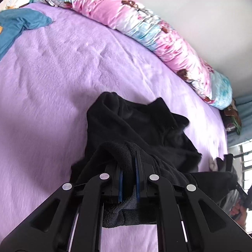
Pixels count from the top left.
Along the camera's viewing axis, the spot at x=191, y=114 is 67.1 cm out.
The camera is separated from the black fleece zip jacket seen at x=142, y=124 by 39.7 cm.
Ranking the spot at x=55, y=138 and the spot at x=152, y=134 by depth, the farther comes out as the spot at x=152, y=134.
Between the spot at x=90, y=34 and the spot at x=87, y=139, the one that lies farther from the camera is the spot at x=90, y=34.
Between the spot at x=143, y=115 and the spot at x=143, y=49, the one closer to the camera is the spot at x=143, y=115.
